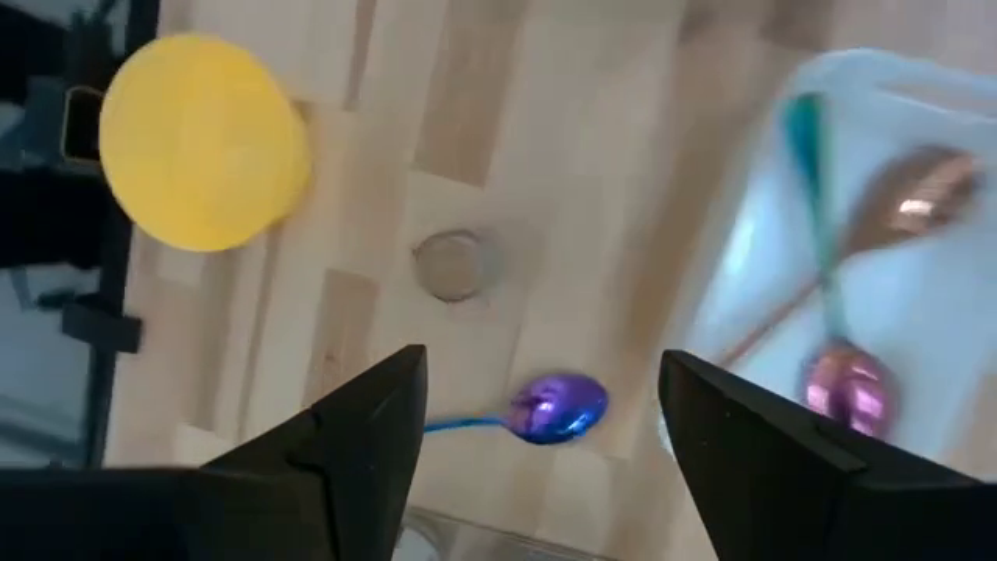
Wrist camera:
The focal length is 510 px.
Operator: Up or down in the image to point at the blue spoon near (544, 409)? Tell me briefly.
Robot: Down, in its own frame.
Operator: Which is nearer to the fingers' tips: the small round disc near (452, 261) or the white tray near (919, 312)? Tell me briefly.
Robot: That would be the small round disc.
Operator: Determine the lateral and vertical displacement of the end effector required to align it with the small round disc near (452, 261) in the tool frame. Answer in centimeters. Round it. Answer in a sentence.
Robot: It's 4 cm to the left and 3 cm down in the gripper's frame.
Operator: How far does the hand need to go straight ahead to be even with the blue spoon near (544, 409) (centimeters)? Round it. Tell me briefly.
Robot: 17 cm or so.
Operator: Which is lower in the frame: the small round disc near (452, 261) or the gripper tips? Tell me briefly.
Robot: In the frame, the gripper tips appear lower than the small round disc near (452, 261).
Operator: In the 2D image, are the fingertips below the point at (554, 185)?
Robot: Yes.
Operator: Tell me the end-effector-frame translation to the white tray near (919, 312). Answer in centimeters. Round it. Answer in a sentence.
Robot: Shift 23 cm to the right, 6 cm down and 17 cm forward.
